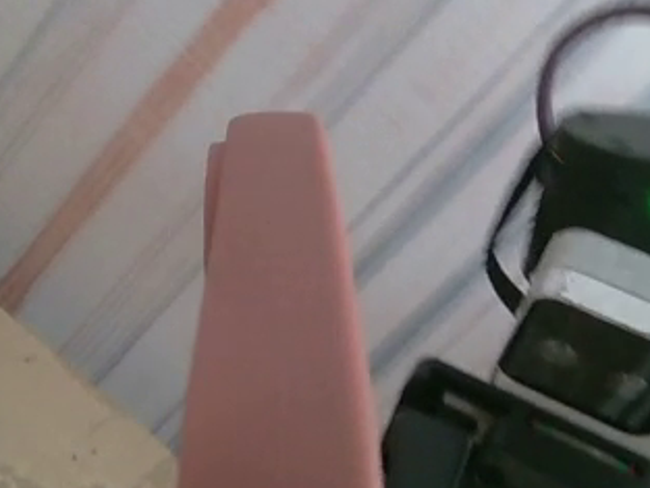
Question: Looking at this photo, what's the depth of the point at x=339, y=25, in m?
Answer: It's 0.664 metres away.

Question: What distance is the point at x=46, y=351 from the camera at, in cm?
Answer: Around 68.1 centimetres.

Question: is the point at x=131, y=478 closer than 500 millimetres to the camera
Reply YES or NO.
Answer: NO.

